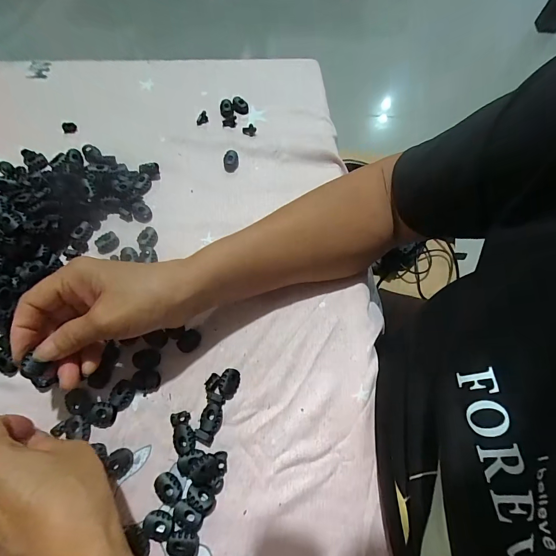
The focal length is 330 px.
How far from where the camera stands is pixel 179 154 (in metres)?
0.400

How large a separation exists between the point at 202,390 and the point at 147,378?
0.165 feet

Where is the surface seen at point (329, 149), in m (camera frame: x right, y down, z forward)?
(0.063, -0.160, 0.412)

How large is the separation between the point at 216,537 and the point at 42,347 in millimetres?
192

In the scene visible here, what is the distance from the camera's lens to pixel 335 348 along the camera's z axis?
31.1 cm

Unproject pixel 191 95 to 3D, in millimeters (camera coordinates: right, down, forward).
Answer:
(-115, -243, 443)

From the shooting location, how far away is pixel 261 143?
0.412m

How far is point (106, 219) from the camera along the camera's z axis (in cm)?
36.3

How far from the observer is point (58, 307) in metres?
0.252

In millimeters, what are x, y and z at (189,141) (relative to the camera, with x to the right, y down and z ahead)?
(-108, -168, 408)

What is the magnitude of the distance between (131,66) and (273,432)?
50.1 cm

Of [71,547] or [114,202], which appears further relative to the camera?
[114,202]

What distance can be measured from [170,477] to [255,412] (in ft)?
0.265

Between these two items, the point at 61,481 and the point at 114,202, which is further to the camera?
the point at 114,202

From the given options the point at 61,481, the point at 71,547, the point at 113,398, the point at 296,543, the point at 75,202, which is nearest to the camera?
the point at 71,547

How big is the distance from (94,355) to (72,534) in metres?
0.117

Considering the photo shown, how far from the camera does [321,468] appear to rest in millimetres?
272

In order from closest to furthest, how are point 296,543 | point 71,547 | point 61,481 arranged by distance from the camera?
point 71,547 → point 61,481 → point 296,543

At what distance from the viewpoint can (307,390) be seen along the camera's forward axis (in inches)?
11.61

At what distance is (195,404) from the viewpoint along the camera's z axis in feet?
0.941

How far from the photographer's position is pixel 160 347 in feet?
1.006

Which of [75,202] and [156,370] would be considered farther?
[75,202]
